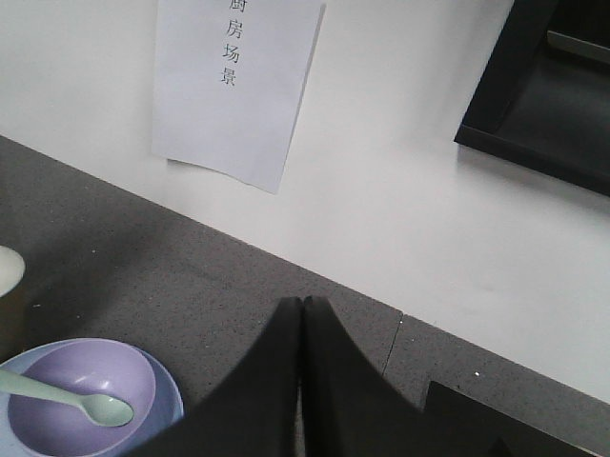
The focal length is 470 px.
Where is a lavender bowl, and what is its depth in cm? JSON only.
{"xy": [88, 366], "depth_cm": 52.4}
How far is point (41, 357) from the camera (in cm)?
48.5
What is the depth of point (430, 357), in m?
0.649
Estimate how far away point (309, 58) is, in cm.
59.1
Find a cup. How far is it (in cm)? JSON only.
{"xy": [11, 262], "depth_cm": 50.9}
